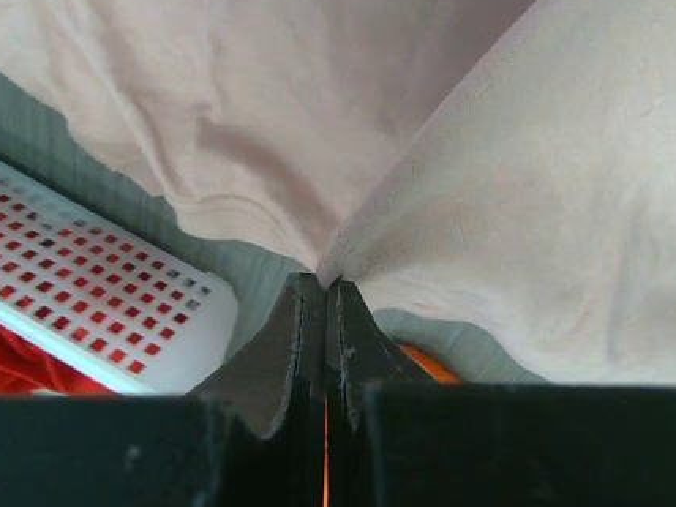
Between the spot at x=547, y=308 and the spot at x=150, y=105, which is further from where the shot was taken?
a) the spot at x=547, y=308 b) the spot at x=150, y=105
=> b)
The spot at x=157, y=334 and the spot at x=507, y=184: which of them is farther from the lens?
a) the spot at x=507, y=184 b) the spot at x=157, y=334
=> b)
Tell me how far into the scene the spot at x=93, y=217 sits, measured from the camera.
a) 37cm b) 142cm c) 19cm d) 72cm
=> a)
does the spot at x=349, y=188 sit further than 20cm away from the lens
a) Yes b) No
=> a)
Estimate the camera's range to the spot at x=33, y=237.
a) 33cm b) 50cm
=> a)
